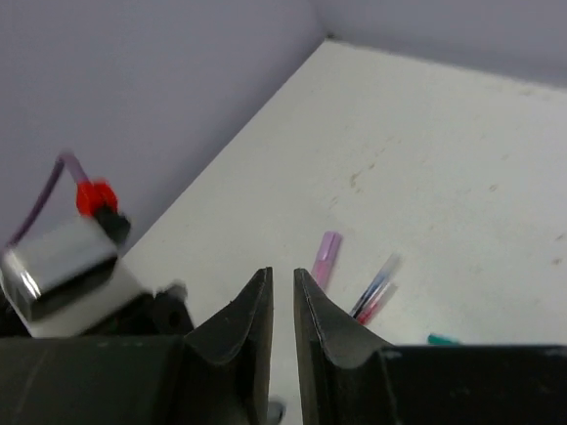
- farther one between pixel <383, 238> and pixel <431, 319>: pixel <383, 238>
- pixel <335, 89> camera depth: 68.9 centimetres
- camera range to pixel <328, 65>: 73.7 centimetres
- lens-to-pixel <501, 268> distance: 40.1 centimetres
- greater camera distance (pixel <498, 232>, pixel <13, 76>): pixel <13, 76>
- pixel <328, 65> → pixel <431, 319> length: 52.0 centimetres
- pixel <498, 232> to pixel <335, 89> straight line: 38.8 centimetres
